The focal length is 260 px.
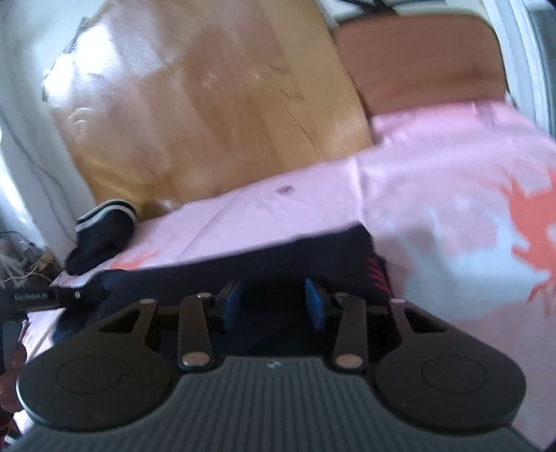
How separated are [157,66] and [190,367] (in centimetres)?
49.9

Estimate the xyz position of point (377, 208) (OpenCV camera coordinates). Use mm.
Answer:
(96, -20, 245)

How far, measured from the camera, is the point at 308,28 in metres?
0.297

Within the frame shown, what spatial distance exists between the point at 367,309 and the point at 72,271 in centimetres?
55.3

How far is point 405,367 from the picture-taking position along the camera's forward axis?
0.052 m

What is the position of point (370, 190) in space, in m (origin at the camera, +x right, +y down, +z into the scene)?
(0.097, -0.042, 0.268)

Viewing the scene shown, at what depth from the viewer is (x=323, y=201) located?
0.895 feet

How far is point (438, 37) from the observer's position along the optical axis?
0.826 ft

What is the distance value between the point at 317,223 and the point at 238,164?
259mm

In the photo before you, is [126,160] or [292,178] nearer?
[292,178]

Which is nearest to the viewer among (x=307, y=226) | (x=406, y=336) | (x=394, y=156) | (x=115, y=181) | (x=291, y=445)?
(x=291, y=445)

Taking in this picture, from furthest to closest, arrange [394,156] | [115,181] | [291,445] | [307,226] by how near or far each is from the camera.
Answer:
[115,181], [394,156], [307,226], [291,445]

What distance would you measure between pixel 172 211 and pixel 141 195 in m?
0.104

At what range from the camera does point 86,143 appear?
0.482 metres

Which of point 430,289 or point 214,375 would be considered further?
point 430,289

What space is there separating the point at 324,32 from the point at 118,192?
564 mm

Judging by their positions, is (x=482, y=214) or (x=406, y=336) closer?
(x=406, y=336)

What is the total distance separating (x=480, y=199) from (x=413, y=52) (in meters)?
0.244

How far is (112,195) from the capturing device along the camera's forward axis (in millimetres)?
556

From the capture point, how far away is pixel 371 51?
0.295m

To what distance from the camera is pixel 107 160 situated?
50.2 cm

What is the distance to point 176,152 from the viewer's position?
0.460 m

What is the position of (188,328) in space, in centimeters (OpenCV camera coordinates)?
(-2.7, 2.9, 6.9)
